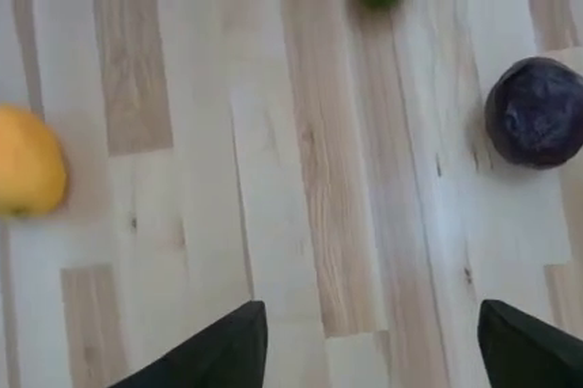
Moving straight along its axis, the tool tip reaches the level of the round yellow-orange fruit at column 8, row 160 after 17 cm.
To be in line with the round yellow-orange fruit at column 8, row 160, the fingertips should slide 21 cm to the left.
